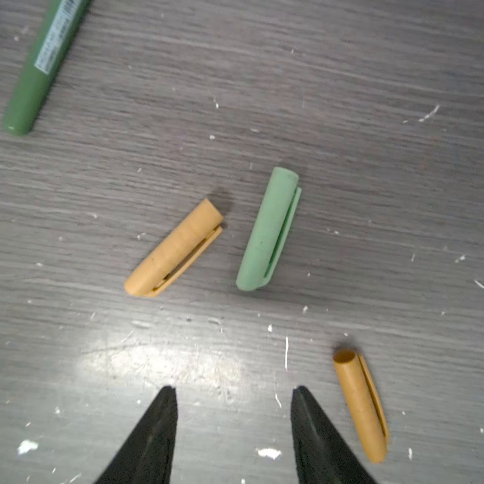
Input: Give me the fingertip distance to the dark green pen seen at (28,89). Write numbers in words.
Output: fifteen centimetres
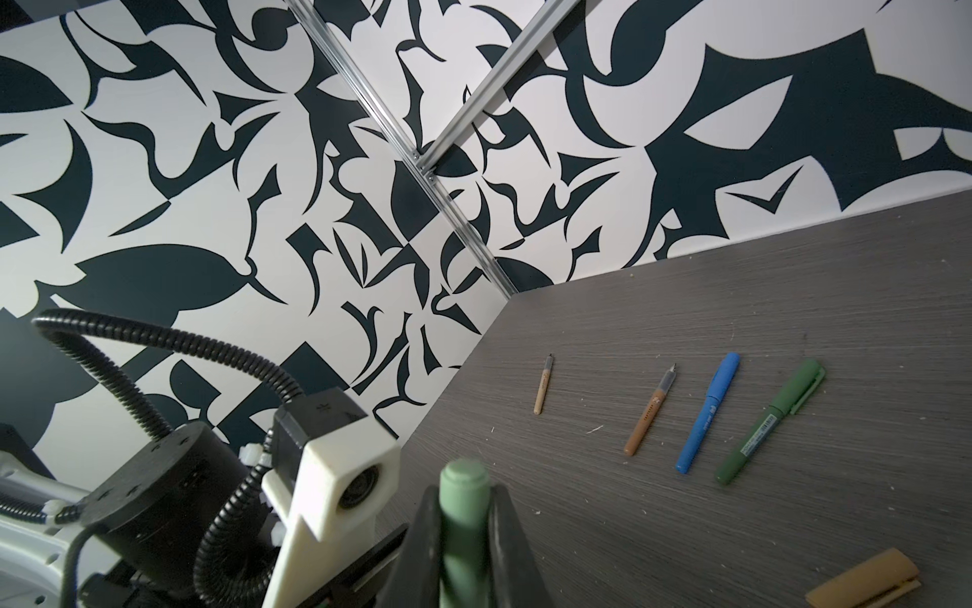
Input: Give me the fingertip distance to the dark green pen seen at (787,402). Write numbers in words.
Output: thirty-five centimetres
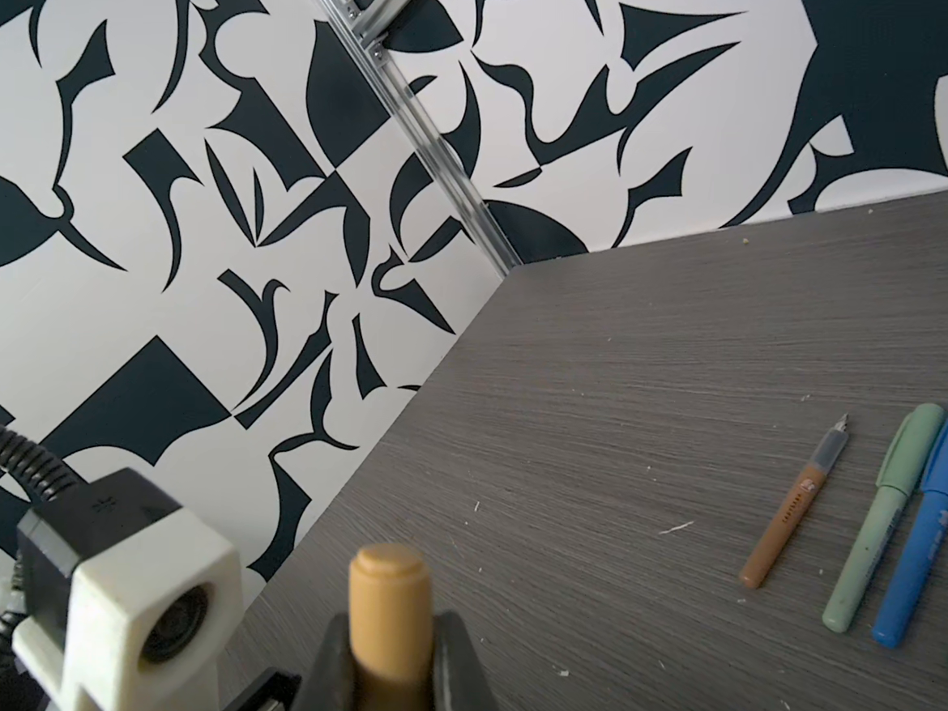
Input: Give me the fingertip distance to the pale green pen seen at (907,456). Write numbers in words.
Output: thirty-five centimetres
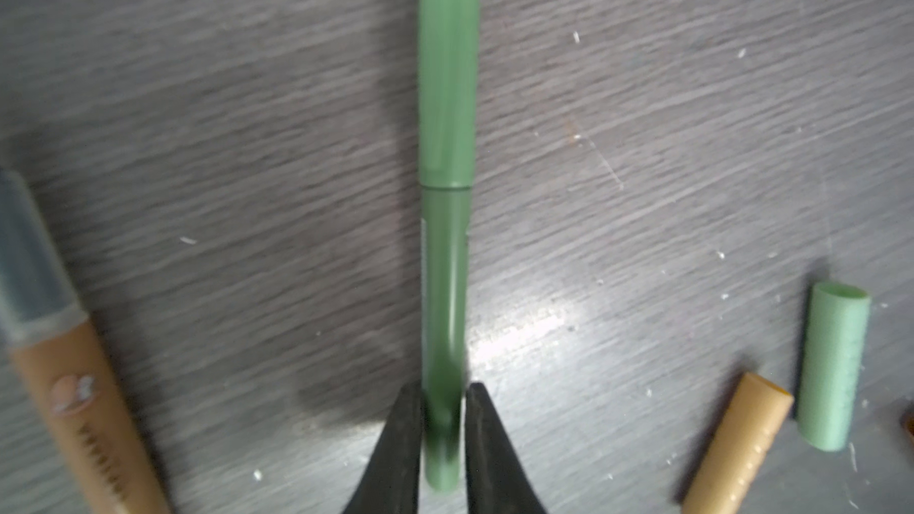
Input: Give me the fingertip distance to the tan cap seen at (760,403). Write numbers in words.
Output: eleven centimetres
